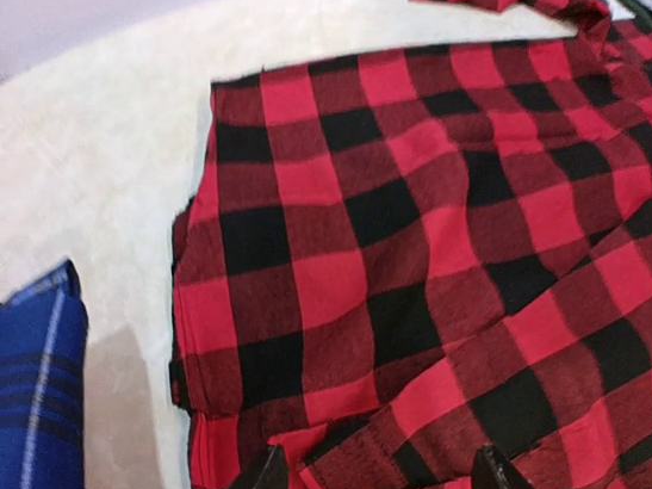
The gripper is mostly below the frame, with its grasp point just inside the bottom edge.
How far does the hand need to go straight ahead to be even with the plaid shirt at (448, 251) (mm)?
About 152 mm, forward only.
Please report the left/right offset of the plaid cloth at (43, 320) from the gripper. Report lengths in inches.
Something like 5.5 in left.
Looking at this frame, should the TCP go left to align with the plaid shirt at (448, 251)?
no
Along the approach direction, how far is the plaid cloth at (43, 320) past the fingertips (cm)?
Approx. 4.2 cm.
